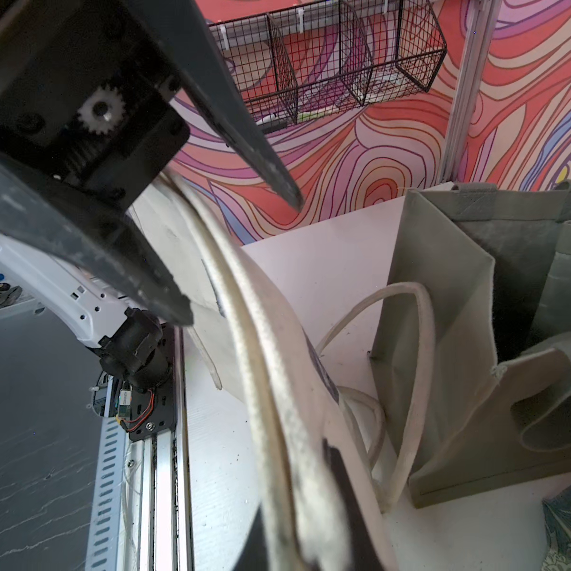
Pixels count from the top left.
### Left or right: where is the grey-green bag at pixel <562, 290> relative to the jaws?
Right, as far as I can tell.

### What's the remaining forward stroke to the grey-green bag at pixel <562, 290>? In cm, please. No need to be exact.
That'd be 23 centimeters.

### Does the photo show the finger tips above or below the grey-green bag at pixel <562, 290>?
In the photo, the finger tips are below the grey-green bag at pixel <562, 290>.

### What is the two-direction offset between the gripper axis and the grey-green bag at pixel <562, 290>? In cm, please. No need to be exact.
It's 26 centimeters right and 6 centimeters down.

